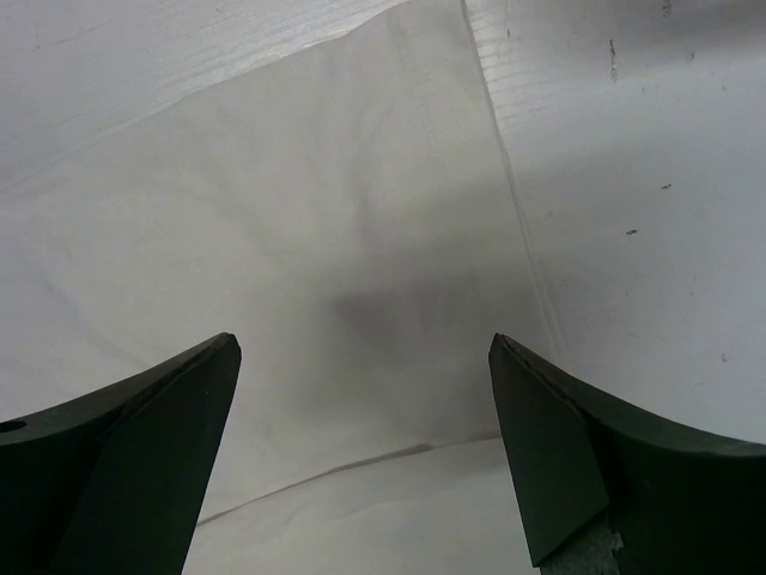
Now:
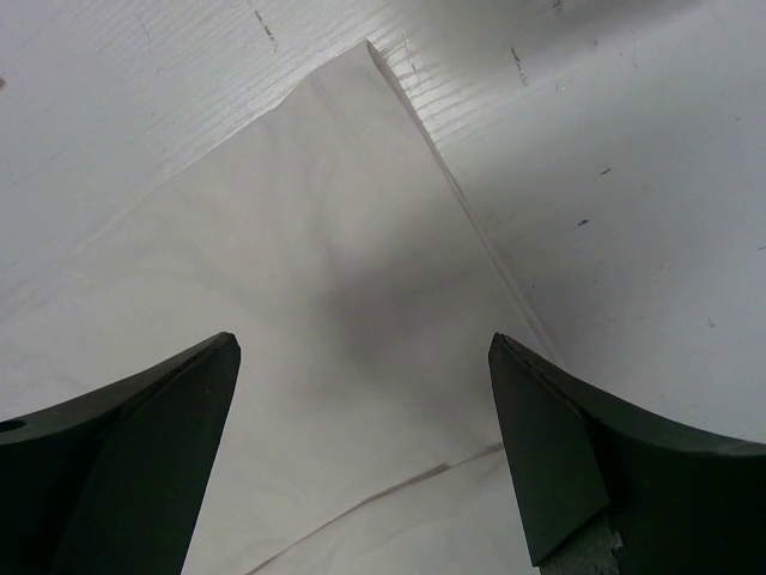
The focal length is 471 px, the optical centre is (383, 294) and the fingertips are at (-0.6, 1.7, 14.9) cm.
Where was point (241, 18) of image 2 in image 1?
out of view
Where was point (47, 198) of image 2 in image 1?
[72, 73]
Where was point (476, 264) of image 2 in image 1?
[510, 250]
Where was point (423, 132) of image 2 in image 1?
[488, 101]
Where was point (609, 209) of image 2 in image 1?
[661, 224]
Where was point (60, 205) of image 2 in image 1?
[85, 85]
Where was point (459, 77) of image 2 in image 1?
[549, 55]
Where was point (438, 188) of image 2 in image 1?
[493, 164]
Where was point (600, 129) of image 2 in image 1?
[672, 144]
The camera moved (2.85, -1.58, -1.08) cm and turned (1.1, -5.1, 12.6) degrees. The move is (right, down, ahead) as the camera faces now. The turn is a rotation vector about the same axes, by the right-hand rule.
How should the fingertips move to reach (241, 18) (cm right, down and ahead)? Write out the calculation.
In image 1: out of view, so can't triangulate
Estimated depth ≈ 18.9 cm
Right of the camera ≈ -5.8 cm
Down from the camera ≈ -11.2 cm
From the fingertips = (right, down, depth) - fingertips = (-5.8, -11.2, 18.9) - (-0.6, 1.7, 14.9) = (-5.2, -12.9, 4.0) cm
If I closed now, would that point be between the fingertips? no
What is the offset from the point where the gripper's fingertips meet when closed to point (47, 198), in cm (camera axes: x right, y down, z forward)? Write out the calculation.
In image 1: (72, 73)
Lens distortion: small
Corrected for the turn = (72, 73) rotated by (-1.1, 5.1, -12.6) degrees = (94, 160)
Disparity in x = 94 - 47 = 47 px
Pixels from centre = 94 - 383 = -289 px
Depth = (focal length · move right - pixels from centre · move ahead) / disparity = (471 · 2.85 - (-289) · (-1.08)) / 47 = (1342.35 - 312.12) / 47 = 1030.23 / 47 = 21.9 cm
Right of the camera ≈ -15.9 cm
Down from the camera ≈ -4.6 cm
From the fingertips = (right, down, depth) - fingertips = (-15.9, -4.6, 21.9) - (-0.6, 1.7, 14.9) = (-15.3, -6.3, 7.0) cm
If I closed now, would that point be between the fingertips? no
